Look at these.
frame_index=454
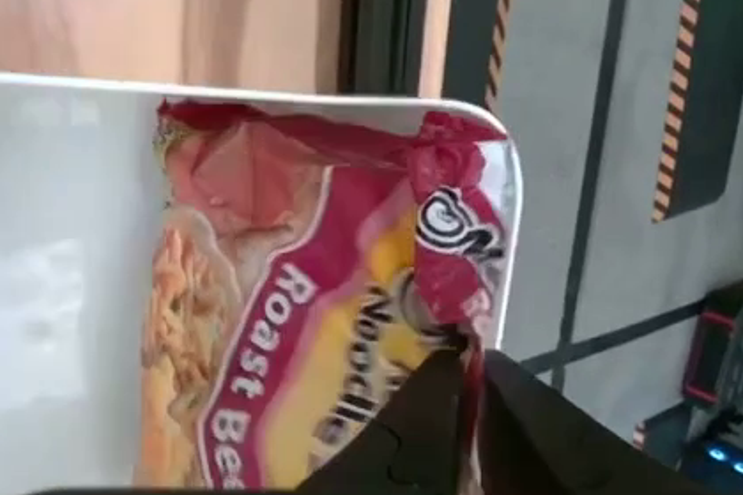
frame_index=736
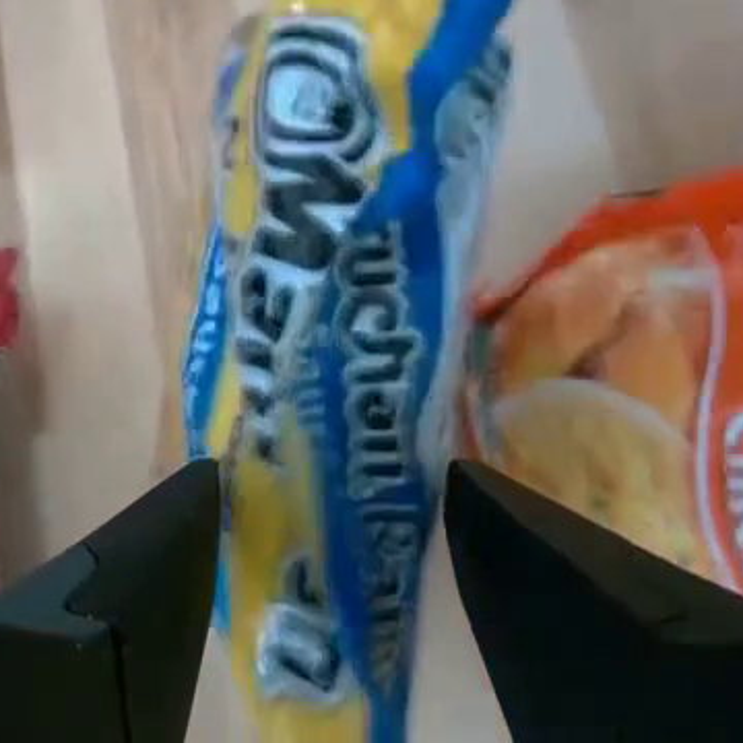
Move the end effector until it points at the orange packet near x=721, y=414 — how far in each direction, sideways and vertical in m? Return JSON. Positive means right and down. {"right_m": 0.072, "down_m": -0.006}
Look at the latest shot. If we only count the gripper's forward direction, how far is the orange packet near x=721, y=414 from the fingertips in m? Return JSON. {"value_m": 0.016}
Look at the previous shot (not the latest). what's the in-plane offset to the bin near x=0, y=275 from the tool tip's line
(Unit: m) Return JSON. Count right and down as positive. {"right_m": -0.117, "down_m": -0.006}
